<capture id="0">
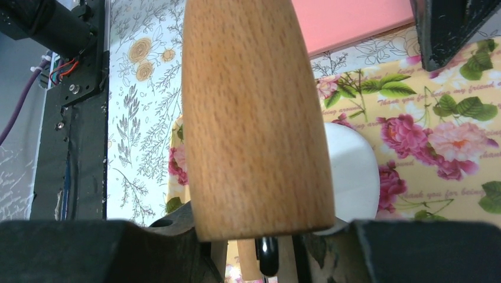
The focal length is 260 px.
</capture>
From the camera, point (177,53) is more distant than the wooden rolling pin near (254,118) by 255 mm.
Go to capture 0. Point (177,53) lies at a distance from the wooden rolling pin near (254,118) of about 292 mm.
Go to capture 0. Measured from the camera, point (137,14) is 375 mm away.
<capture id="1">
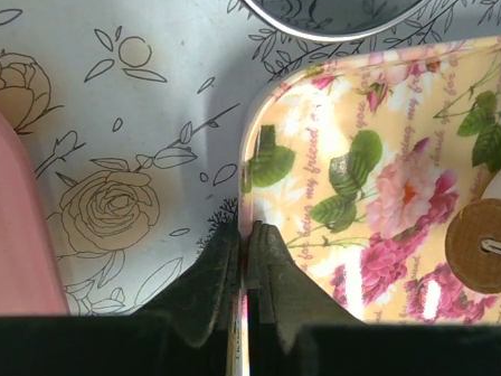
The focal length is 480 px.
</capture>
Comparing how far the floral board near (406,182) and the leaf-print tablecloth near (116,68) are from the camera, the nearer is the leaf-print tablecloth.
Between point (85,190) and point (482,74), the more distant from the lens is point (482,74).
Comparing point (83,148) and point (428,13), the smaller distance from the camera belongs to point (83,148).
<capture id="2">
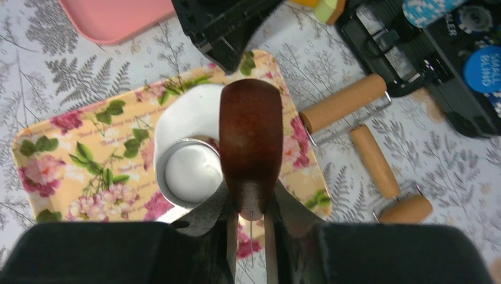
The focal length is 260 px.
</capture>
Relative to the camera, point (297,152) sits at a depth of 305 mm.
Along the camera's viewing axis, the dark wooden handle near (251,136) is 61 mm out.
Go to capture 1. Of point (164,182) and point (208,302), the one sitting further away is point (164,182).
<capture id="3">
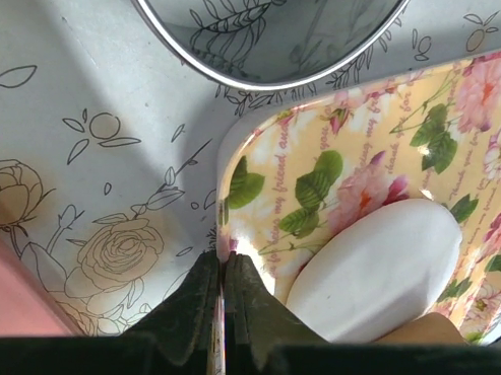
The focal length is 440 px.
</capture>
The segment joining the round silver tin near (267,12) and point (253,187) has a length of 52 mm.
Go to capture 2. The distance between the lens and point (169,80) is 283 mm.
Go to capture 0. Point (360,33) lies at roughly 225 mm from the camera.
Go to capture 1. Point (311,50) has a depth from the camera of 134 mm.
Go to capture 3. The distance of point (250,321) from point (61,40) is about 72 mm.
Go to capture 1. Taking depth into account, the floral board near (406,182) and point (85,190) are 107 mm apart.
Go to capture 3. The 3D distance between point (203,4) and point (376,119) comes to 75 mm.
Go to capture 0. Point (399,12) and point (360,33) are 39 mm apart.
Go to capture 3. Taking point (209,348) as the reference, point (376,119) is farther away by 86 mm.
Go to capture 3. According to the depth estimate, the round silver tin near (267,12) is 117 mm from the camera.
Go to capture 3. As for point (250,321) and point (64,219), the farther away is point (64,219).
